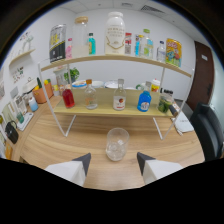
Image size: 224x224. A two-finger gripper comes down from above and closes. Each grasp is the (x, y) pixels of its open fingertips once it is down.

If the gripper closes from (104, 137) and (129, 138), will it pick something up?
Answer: Yes

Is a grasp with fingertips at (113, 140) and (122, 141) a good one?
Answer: No

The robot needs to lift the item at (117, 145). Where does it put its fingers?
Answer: [[104, 140], [131, 143]]

